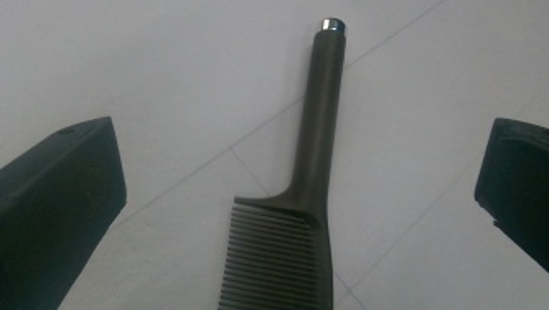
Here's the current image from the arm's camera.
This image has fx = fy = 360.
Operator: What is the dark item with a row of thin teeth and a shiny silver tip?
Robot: It is a comb with a long handle.
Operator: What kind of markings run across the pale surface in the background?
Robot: thin straight lines
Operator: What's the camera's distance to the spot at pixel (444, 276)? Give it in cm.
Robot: about 18.1 cm
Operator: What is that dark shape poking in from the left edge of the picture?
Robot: It is one of the gripper's fingers.
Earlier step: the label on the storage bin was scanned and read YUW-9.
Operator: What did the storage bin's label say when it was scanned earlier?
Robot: The storage bin's label read YUW-9.
